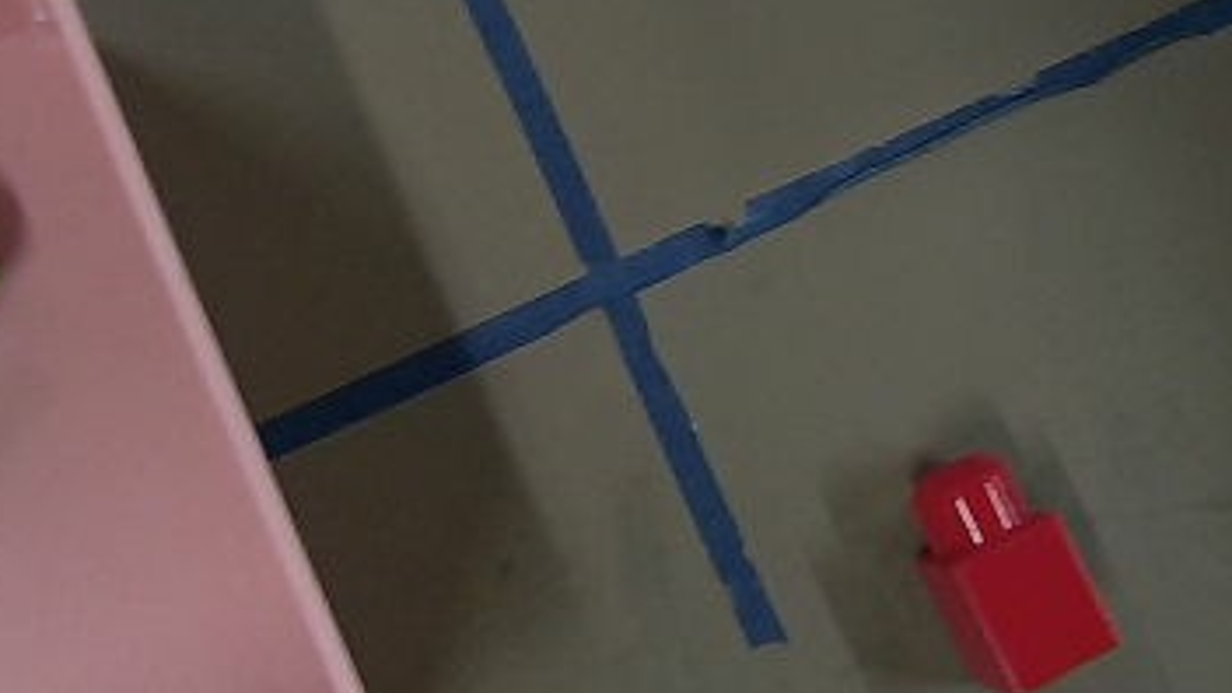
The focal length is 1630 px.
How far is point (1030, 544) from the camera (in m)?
0.407
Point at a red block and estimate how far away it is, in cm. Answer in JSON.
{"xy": [999, 565], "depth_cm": 40.6}
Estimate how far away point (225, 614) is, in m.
0.410
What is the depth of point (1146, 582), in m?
0.444
